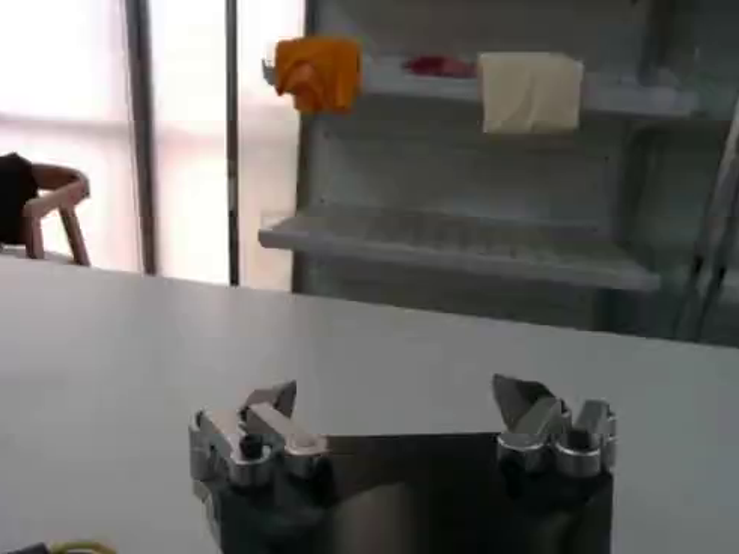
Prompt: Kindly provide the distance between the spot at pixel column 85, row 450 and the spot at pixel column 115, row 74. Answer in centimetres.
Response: 188.4

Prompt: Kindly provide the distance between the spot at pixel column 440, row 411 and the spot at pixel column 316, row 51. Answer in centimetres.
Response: 88.9

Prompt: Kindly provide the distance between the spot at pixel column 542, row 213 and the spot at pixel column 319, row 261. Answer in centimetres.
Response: 67.4

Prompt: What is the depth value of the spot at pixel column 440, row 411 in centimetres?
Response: 38.5

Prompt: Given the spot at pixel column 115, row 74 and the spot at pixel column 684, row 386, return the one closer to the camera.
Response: spot at pixel column 684, row 386

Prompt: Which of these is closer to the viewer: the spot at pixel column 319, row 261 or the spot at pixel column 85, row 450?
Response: spot at pixel column 85, row 450

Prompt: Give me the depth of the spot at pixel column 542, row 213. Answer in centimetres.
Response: 141.2

